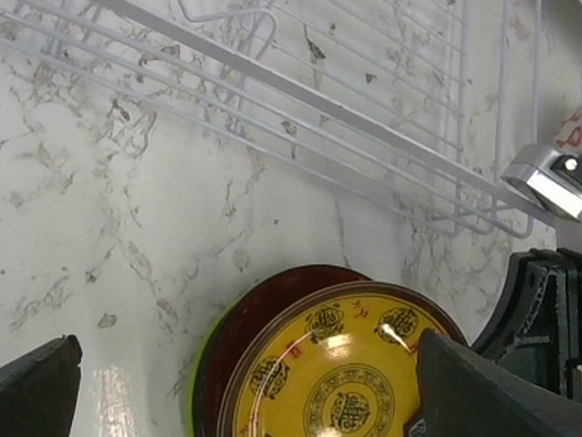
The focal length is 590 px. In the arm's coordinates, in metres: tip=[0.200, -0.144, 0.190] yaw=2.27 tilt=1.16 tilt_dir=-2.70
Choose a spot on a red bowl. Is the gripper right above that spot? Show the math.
Red bowl: pixel (210, 392)
Where the gripper would land: (73, 377)
Error right in the picture ≈ 0.064 m
Error up in the picture ≈ -0.008 m
Picture right, in the arm's axes = (cos(yaw), sin(yaw)) = (cos(2.27), sin(2.27)) = (-0.644, 0.765)
Picture up, in the arm's axes = (-sin(yaw), cos(yaw)) = (-0.765, -0.644)
Move = error right × picture right + error up × picture up = 0.064 × (-0.644, 0.765) + (-0.008) × (-0.765, -0.644) = (-0.035, 0.054) m
Goal = tip + move = (0.200, -0.144) + (-0.035, 0.054) = (0.165, -0.090) m
Length of the move = √((-0.035)² + 0.054²) = 0.064 m
Lined up (within 0.02 m)? 0.064 ≥ 0.02, so no
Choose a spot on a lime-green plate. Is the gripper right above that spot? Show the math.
Lime-green plate: pixel (192, 433)
Where the gripper would land: (73, 377)
Error right in the picture ≈ 0.061 m
Error up in the picture ≈ -0.029 m
Picture right, in the arm's axes = (cos(yaw), sin(yaw)) = (cos(2.27), sin(2.27)) = (-0.644, 0.765)
Picture up, in the arm's axes = (-sin(yaw), cos(yaw)) = (-0.765, -0.644)
Move = error right × picture right + error up × picture up = 0.061 × (-0.644, 0.765) + (-0.029) × (-0.765, -0.644) = (-0.017, 0.065) m
Goal = tip + move = (0.200, -0.144) + (-0.017, 0.065) = (0.183, -0.079) m
Length of the move = √((-0.017)² + 0.065²) = 0.067 m
Lined up (within 0.02 m)? 0.067 ≥ 0.02, so no
